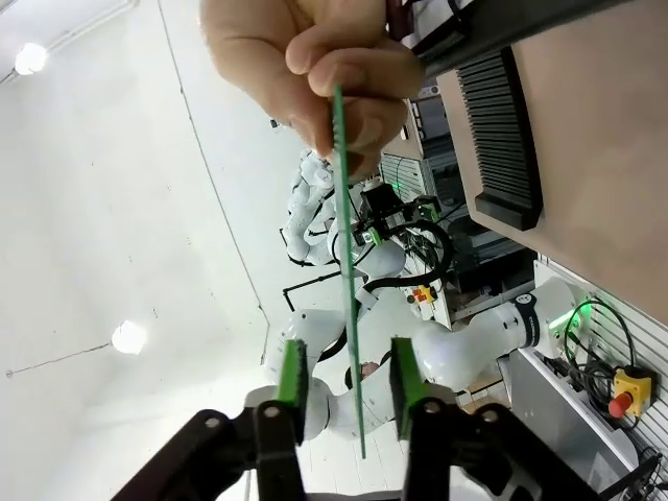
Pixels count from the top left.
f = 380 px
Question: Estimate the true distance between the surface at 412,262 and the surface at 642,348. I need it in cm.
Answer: 184.9

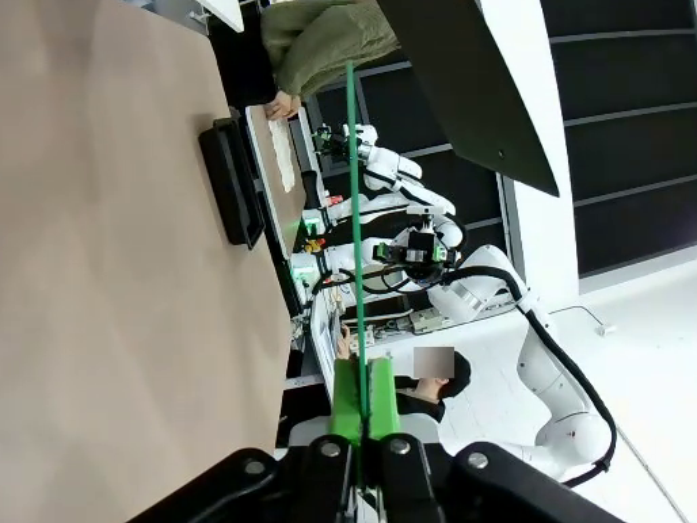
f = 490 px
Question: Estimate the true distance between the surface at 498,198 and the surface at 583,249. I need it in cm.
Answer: 119.5

